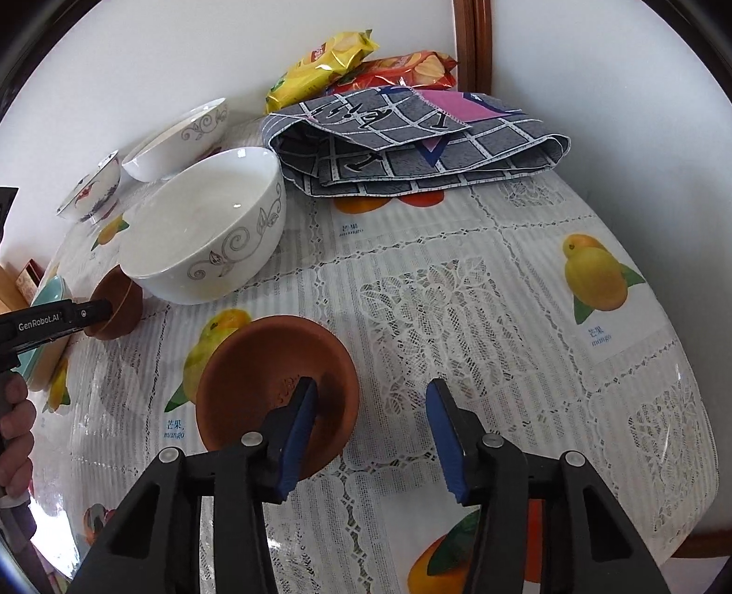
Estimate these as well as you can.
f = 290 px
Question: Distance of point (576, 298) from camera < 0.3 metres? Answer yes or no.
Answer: yes

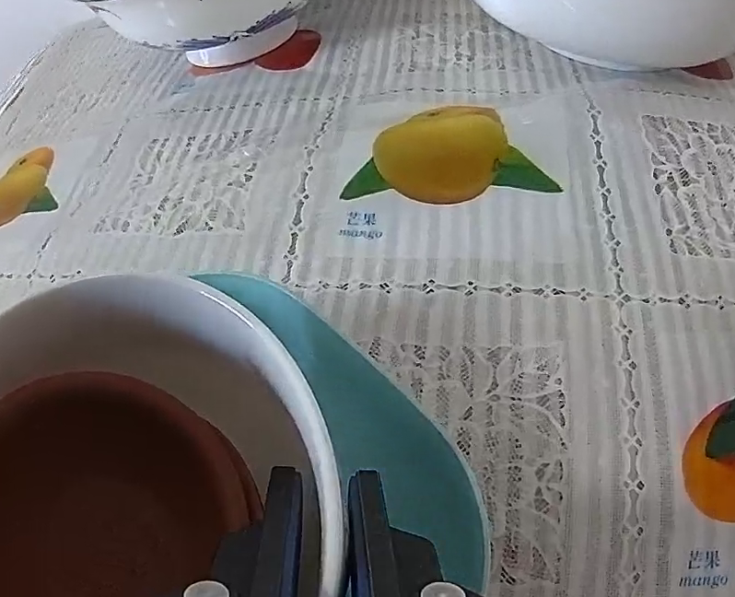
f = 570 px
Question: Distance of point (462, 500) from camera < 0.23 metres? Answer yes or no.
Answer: yes

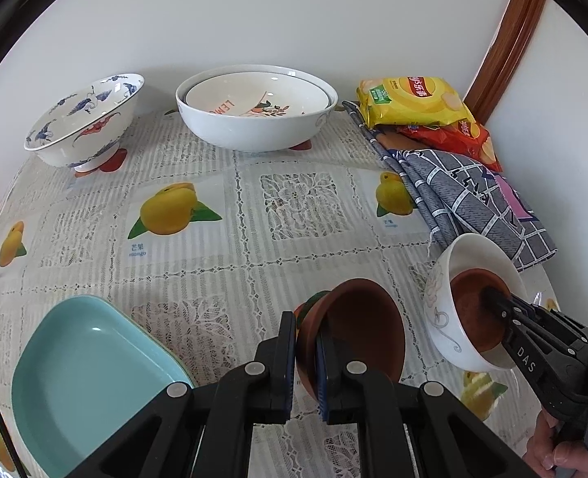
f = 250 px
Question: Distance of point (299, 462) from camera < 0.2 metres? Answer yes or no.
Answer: yes

